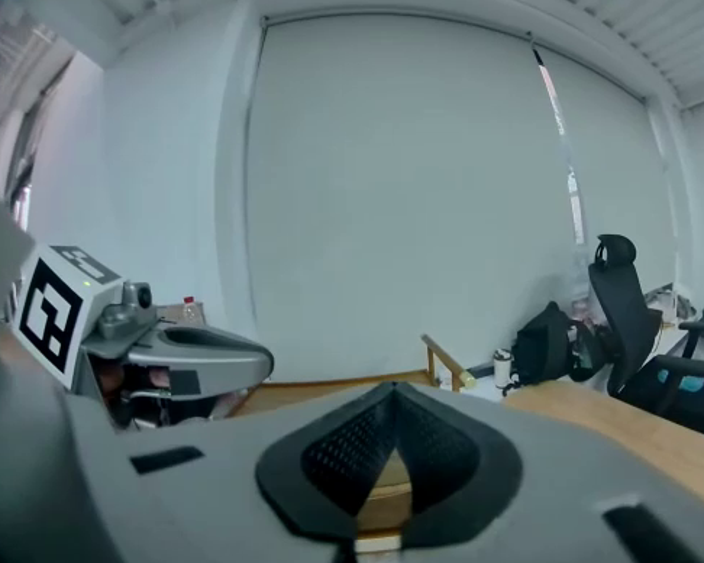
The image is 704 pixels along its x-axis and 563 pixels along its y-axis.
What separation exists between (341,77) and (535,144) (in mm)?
1104

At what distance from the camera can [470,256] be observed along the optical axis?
897 mm

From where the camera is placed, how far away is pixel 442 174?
86.7cm

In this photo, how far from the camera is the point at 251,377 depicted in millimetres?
159

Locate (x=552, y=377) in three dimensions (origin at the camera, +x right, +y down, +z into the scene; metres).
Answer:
(0.820, 0.419, 0.633)

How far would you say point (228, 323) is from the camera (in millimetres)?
763

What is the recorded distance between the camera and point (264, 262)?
91.6cm

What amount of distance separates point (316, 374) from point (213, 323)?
1.522 ft

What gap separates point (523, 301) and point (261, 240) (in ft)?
4.255

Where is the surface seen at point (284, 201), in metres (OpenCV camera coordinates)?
(-0.293, -0.334, 0.899)

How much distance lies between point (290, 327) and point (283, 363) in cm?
16.8

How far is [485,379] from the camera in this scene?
960mm

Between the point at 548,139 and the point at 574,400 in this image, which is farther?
the point at 548,139

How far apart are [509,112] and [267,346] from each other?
1.717m

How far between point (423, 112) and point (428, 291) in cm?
86.4

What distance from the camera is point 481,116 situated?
82.3 cm

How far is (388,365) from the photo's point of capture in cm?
93.1

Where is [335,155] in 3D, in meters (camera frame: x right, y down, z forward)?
(-0.087, -0.544, 0.876)

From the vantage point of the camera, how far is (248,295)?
2.983ft
